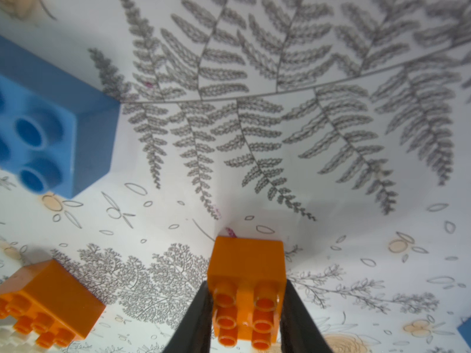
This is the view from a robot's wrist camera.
fingertip distance (the orange brick located at [246, 265]):
2 centimetres.
